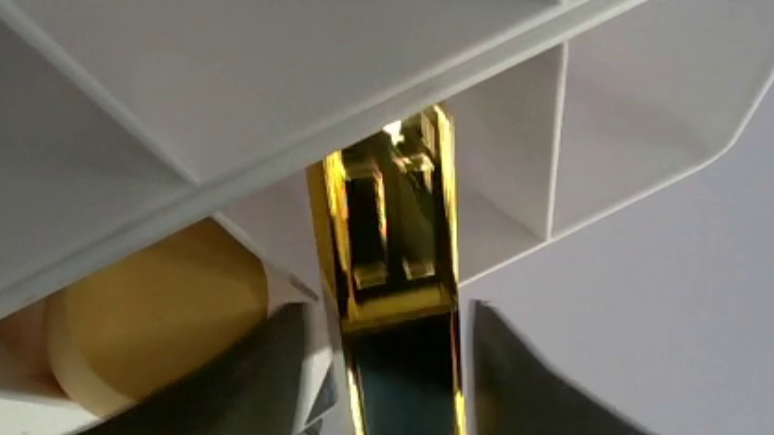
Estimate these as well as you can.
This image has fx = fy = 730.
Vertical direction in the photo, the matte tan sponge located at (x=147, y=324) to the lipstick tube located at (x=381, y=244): up.
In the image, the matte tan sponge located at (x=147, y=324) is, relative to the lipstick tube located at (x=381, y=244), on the left.
